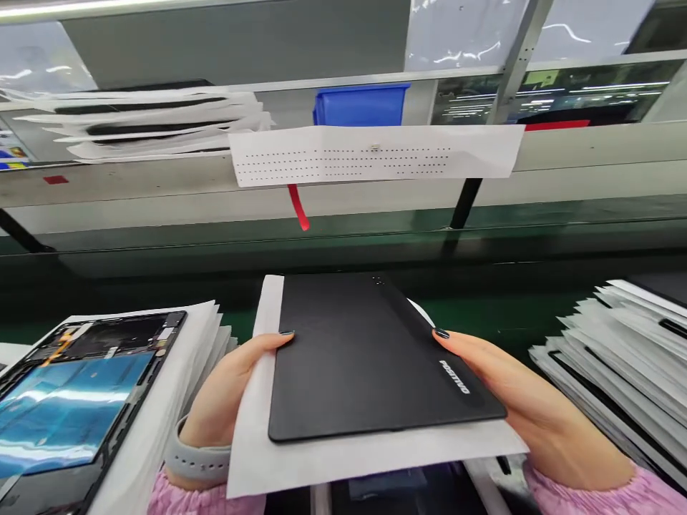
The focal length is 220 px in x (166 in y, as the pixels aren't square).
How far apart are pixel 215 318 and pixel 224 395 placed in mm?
177

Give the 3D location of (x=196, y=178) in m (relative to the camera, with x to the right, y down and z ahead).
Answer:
(-0.171, -0.120, 0.239)

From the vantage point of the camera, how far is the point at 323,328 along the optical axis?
22.3 centimetres

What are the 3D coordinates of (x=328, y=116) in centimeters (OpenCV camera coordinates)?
(-3.9, -44.1, 51.8)

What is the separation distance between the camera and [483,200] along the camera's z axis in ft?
5.048

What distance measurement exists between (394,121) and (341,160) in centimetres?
45.8

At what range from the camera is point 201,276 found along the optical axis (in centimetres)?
101.2

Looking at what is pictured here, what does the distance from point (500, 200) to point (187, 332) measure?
190.0 cm

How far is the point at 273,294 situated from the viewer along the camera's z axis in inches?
10.86

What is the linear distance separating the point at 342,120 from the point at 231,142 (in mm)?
451

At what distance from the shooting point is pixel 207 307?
30.4 centimetres

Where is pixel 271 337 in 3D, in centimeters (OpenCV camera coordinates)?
(-6.3, 9.2, 18.7)

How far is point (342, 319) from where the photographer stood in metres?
0.239

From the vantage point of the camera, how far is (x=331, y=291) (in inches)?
11.46

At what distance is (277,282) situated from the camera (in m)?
0.310

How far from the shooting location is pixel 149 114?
0.190 m
